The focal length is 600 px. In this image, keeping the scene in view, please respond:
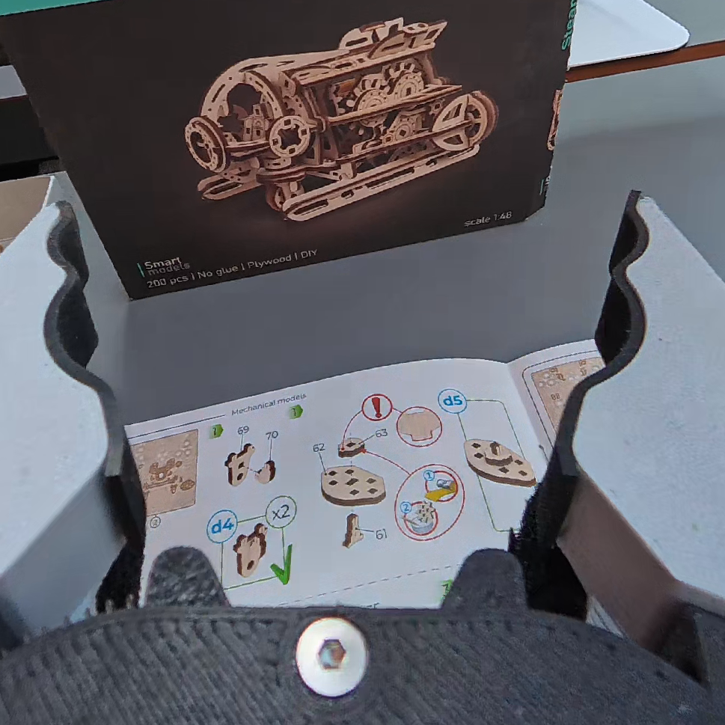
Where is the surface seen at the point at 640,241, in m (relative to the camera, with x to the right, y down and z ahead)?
(0.050, -0.023, 0.107)

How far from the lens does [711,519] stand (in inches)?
2.75

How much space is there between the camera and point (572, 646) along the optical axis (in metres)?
0.06

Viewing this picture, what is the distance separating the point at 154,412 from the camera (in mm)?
234

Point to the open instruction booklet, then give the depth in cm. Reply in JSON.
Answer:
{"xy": [332, 468], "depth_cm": 20.5}

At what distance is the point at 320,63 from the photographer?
0.638ft

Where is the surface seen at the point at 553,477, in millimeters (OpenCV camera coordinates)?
(24, 13, 81)

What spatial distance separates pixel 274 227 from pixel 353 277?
0.04 meters

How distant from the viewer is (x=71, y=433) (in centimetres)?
7.7

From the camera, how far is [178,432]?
224 mm

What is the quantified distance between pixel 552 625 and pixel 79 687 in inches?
1.56

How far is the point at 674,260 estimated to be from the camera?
10.3cm

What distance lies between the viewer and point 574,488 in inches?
2.89

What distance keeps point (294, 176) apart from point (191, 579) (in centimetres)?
19.3

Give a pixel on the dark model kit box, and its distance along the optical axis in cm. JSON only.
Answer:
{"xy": [293, 18], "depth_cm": 18.0}
